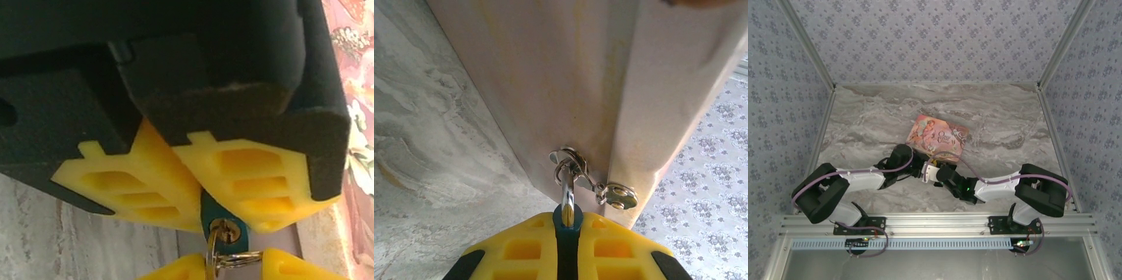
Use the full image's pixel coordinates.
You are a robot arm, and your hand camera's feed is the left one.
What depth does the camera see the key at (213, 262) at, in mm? 88 millimetres, roughly.
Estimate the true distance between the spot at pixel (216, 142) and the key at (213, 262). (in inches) Looks like 1.8 inches.
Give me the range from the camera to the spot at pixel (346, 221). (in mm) About 108 millimetres from the camera.
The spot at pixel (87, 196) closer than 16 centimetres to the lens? yes
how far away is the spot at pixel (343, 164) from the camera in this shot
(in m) It's roughly 0.058 metres from the lens.
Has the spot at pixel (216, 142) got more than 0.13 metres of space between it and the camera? no
